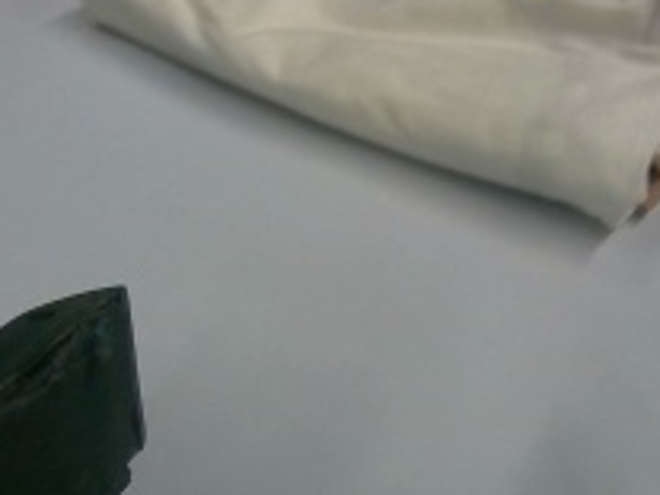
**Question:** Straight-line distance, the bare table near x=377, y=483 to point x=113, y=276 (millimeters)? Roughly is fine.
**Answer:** 90mm

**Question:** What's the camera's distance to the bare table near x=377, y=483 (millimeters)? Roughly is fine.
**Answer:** 148mm

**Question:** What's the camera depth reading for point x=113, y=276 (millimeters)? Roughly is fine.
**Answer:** 190mm

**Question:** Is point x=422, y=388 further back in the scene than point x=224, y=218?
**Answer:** no

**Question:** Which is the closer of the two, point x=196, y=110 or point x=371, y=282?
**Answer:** point x=371, y=282

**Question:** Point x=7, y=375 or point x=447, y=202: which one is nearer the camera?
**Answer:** point x=7, y=375

